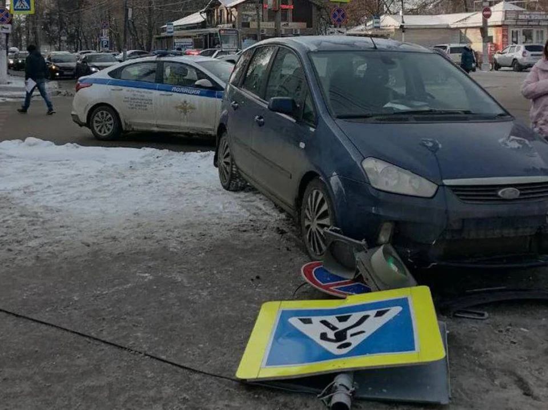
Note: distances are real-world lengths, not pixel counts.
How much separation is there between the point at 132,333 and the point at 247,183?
3.59m

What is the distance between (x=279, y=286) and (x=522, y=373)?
1.80 meters

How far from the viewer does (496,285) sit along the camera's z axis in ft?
16.2

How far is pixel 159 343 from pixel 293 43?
314 centimetres

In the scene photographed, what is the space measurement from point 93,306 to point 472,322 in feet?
7.80

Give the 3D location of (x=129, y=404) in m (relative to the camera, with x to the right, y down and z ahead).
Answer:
(-0.68, 0.95, 3.41)

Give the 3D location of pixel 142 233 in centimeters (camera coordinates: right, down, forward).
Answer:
(-114, 25, 624)

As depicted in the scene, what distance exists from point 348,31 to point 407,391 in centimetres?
5690

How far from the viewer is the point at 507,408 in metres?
3.36

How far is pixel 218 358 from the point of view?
3.88 meters

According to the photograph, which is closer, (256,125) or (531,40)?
(256,125)

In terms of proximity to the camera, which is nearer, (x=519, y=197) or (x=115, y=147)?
(x=519, y=197)

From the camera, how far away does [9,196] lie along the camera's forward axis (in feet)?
25.0

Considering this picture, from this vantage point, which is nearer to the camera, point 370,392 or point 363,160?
point 370,392

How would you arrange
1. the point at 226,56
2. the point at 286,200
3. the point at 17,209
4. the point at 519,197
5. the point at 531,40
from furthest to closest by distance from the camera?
the point at 531,40 > the point at 226,56 > the point at 17,209 > the point at 286,200 > the point at 519,197

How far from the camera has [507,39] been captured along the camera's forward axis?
189ft

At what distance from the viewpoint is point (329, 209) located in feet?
15.9

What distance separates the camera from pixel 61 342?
13.4 ft

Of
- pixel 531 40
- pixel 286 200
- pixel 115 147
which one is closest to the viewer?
pixel 286 200

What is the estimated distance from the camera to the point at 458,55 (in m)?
46.0

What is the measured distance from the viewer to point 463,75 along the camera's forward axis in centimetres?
608

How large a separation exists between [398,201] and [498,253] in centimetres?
72

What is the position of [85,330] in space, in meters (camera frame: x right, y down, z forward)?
(-1.11, 0.74, 4.24)
